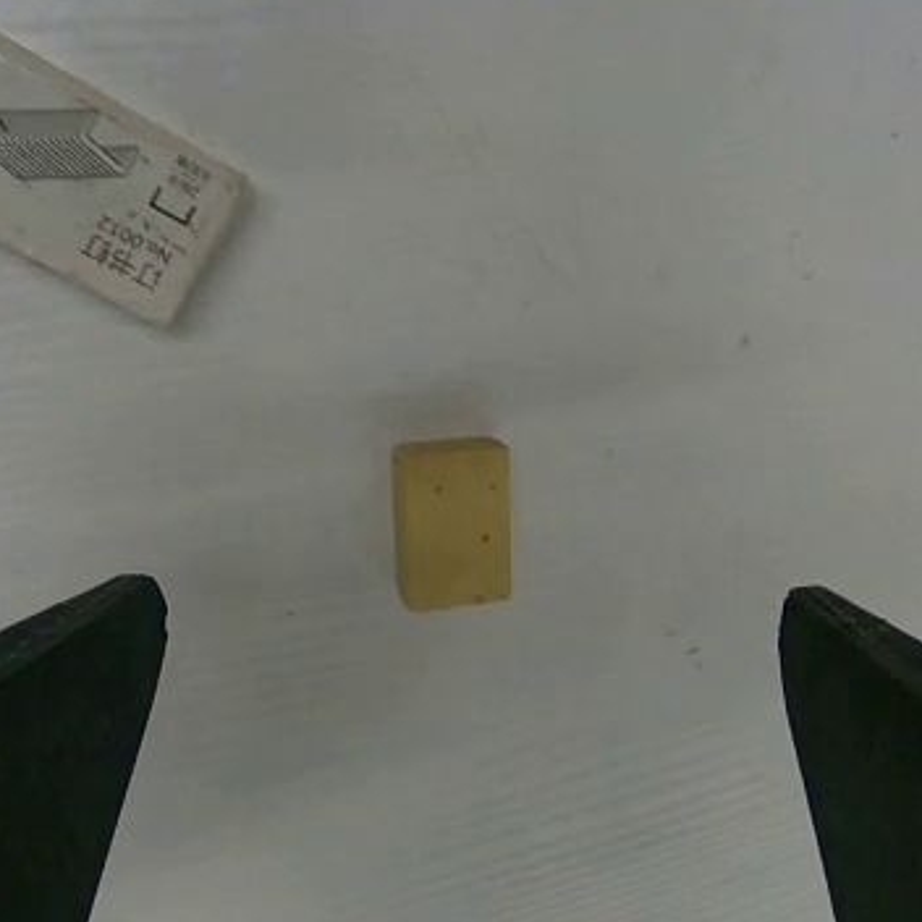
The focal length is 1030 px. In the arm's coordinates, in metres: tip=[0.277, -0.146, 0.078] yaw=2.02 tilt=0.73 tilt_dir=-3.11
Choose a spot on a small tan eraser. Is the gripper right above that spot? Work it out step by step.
Small tan eraser: at (451, 501)
Spot straight below the gripper: (370, 503)
Error right in the image ≈ 0.014 m
Error up in the image ≈ 0.001 m
Image right, in the arm's axes = (cos(yaw), sin(yaw)) = (cos(2.02), sin(2.02)) = (-0.434, 0.901)
Image up, in the arm's axes = (-sin(yaw), cos(yaw)) = (-0.901, -0.434)
Move = error right · image right + error up · image up = 0.014 · (-0.434, 0.901) + 0.001 · (-0.901, -0.434) = (-0.007, 0.012) m
Goal = tip + move = (0.277, -0.146) + (-0.007, 0.012) = (0.270, -0.134) m
Distance to move = √((-0.007)² + 0.012²) = 0.014 m
Lined up (within 0.02 m)? 0.014 < 0.02, so yes
